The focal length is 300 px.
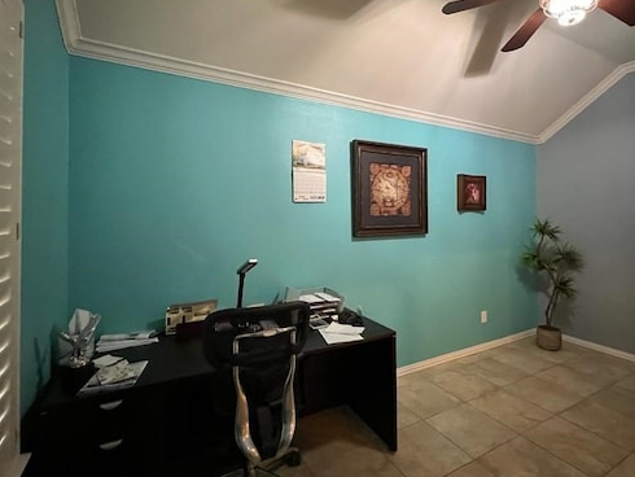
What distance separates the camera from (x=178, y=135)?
1.86 metres

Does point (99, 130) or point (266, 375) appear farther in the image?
point (99, 130)

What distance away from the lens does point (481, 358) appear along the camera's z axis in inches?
110

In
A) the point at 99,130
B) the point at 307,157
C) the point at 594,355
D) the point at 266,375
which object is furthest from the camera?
the point at 594,355

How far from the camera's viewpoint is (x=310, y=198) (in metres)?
2.19

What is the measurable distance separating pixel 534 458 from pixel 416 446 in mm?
641

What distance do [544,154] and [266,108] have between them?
3.16 m

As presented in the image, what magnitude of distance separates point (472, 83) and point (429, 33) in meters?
0.72

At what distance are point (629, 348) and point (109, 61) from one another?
4622mm

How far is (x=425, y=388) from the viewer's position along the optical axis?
240cm

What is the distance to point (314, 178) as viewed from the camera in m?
2.19

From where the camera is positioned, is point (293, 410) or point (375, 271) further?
point (375, 271)

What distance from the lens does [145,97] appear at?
1.79 m

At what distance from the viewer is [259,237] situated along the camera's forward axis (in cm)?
210

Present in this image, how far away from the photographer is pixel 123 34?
1.64 meters

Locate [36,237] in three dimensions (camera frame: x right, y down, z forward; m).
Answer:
(-1.02, -0.02, 1.23)

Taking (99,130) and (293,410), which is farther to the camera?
(99,130)

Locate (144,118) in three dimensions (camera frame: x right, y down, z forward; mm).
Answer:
(-982, -711, 1797)

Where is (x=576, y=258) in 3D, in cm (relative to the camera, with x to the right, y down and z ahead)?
(275, 20, 287)

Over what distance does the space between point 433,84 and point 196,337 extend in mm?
2430

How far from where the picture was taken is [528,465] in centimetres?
160

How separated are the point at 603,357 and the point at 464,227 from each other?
70.2 inches

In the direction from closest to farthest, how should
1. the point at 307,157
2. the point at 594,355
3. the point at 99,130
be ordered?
the point at 99,130
the point at 307,157
the point at 594,355
